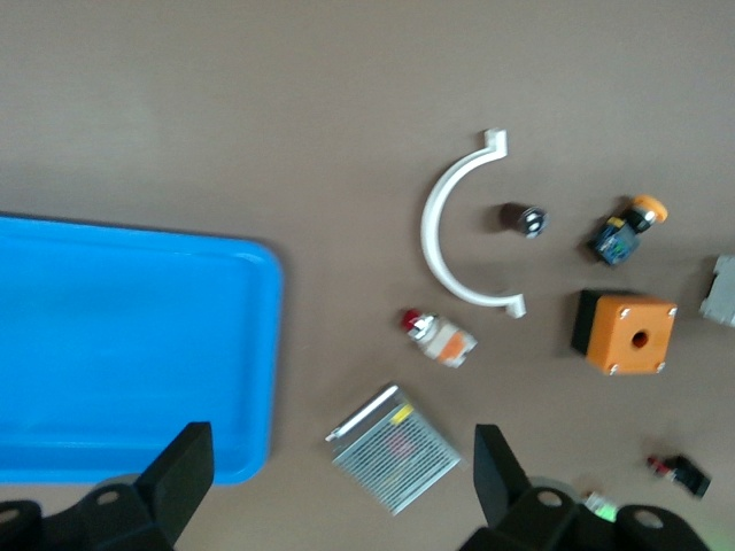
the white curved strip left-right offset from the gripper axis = Right 0.13 m.
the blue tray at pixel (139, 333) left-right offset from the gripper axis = Left 0.22 m.
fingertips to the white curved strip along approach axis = 0.28 m.
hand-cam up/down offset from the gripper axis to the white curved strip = Up 0.18 m.
